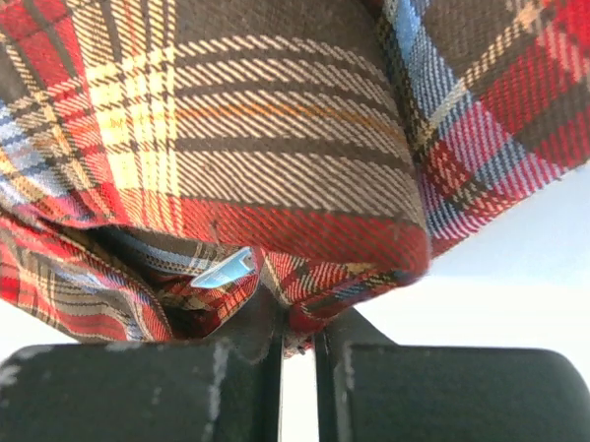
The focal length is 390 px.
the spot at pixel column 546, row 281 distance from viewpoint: 14.0 centimetres
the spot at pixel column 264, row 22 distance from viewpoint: 6.6 centimetres
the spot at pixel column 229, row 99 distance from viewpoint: 6.7 centimetres
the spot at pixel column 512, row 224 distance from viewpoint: 13.2 centimetres
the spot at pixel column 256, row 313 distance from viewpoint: 9.3 centimetres
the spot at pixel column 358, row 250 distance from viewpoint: 6.7 centimetres
